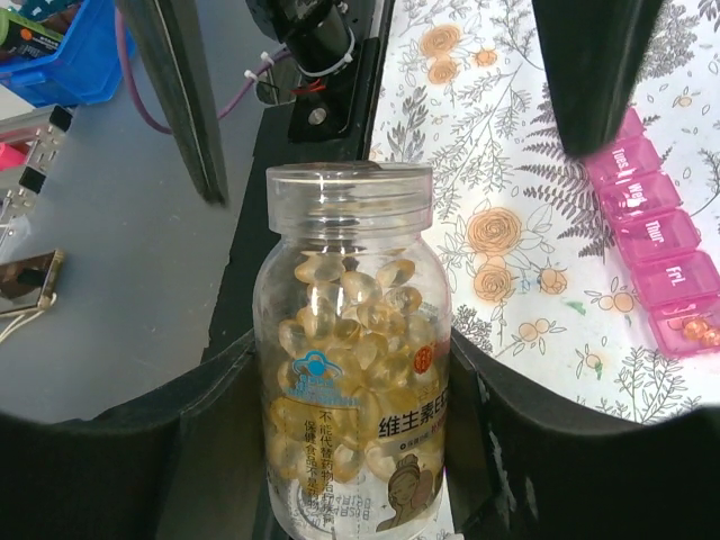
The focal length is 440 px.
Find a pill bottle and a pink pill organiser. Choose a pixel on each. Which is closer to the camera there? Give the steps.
Pill bottle: pixel (351, 303), depth ≈ 9.4 cm
Pink pill organiser: pixel (676, 278), depth ≈ 25.0 cm
Comparison: 9.4 < 25.0
Answer: pill bottle
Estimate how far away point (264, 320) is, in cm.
10.3
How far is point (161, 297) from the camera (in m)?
0.443
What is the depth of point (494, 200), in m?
0.338
